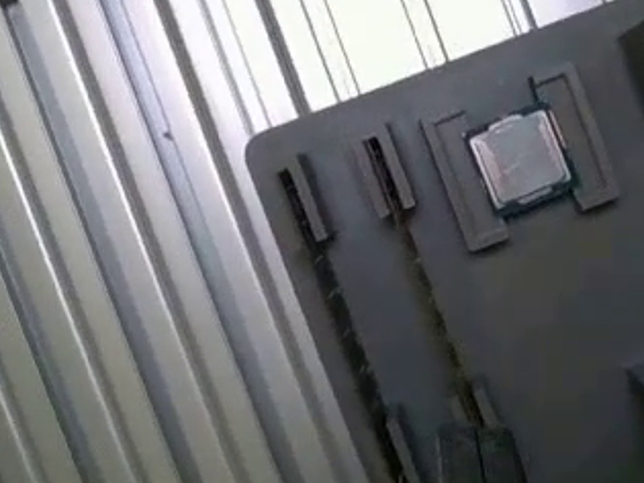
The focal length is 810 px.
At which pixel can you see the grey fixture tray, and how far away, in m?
[579,295], 0.323 m

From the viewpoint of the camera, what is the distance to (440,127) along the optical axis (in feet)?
1.039

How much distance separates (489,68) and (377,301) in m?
0.105

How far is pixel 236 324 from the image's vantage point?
1.144 feet

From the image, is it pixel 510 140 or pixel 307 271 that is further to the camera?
pixel 307 271

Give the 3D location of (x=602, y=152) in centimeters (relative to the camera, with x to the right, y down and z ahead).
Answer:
(11.1, -3.5, 30.9)

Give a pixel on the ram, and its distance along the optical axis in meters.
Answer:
(364,326), 0.333 meters

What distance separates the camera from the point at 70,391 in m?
0.357

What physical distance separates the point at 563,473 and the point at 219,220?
6.98 inches

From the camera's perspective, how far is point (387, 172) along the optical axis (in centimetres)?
31.6

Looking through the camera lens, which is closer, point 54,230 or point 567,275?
point 567,275

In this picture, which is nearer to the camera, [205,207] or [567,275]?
[567,275]

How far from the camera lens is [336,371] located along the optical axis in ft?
1.106

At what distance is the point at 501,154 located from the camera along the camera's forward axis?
0.311m

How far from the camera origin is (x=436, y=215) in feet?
1.069

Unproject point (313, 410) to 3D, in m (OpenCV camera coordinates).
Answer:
(-0.003, 0.071, 0.348)

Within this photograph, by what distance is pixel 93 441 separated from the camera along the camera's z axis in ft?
1.174

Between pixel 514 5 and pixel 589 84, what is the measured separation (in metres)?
0.046

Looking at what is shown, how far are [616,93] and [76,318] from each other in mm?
243
